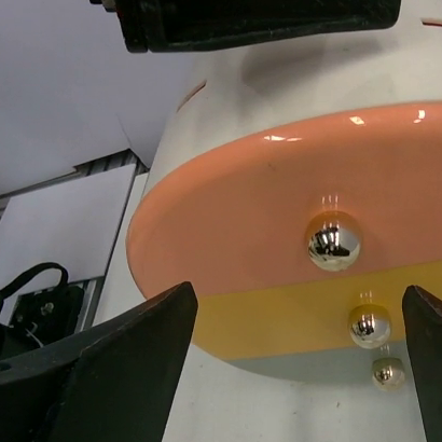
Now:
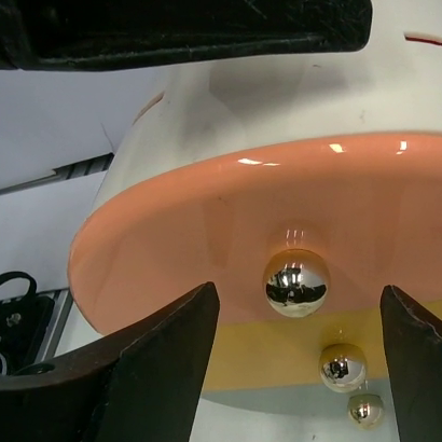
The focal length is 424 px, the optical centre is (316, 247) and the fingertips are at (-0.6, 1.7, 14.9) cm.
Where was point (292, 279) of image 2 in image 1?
[330, 237]
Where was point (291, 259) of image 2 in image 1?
[328, 220]
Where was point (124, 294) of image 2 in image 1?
[177, 261]
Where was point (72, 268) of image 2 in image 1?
[131, 243]
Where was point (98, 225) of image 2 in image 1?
[156, 200]
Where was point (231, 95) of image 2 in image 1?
[269, 76]
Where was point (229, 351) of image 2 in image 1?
[267, 314]
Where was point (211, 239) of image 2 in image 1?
[260, 205]
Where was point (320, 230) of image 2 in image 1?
[354, 193]
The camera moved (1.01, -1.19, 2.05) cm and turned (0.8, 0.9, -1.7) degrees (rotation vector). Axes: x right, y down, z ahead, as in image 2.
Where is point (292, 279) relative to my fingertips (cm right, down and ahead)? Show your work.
Same point in image 1: (330, 237)
Lens distortion: small
Corrected for the turn = (330, 237) rotated by (-0.8, -0.9, 1.7) degrees = (324, 243)
Shift in y = 243 - 279 = -36 px
Pixels from centre = 243 - 247 = -4 px
Depth = (focal length · move down - pixels from centre · move ahead) / shift = (424 · (-1.19) - (-4) · 2.05) / (-36) = (-504.56 - (-8.2)) / (-36) = -496.36 / (-36) = 13.8 cm
Right of the camera = (x - centre x) · depth / focal length = (292 - 316) · 13.8 / 424 = -0.8 cm
Down from the camera = (y - centre y) · depth / focal length = (279 - 247) · 13.8 / 424 = 1.0 cm
From the fingertips = (right, down, depth) - fingertips = (-0.8, 1.0, 13.8) - (-0.6, 1.7, 14.9) = (-0.2, -0.7, -1.1) cm
Would closing now pinch that exact spot? maybe
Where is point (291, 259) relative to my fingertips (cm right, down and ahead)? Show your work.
Same point in image 1: (328, 220)
Lens distortion: small
Corrected for the turn = (328, 220) rotated by (-0.8, -0.9, 1.7) degrees = (322, 226)
Shift in y = 226 - 259 = -33 px
Pixels from centre = 226 - 247 = -21 px
Depth = (focal length · move down - pixels from centre · move ahead) / shift = (424 · (-1.19) - (-21) · 2.05) / (-33) = (-504.56 - (-43.05)) / (-33) = -461.51 / (-33) = 14.0 cm
Right of the camera = (x - centre x) · depth / focal length = (291 - 316) · 14.0 / 424 = -0.8 cm
Down from the camera = (y - centre y) · depth / focal length = (259 - 247) · 14.0 / 424 = 0.4 cm
From the fingertips = (right, down, depth) - fingertips = (-0.8, 0.4, 14.0) - (-0.6, 1.7, 14.9) = (-0.2, -1.3, -0.9) cm
Would closing now pinch that exact spot? maybe
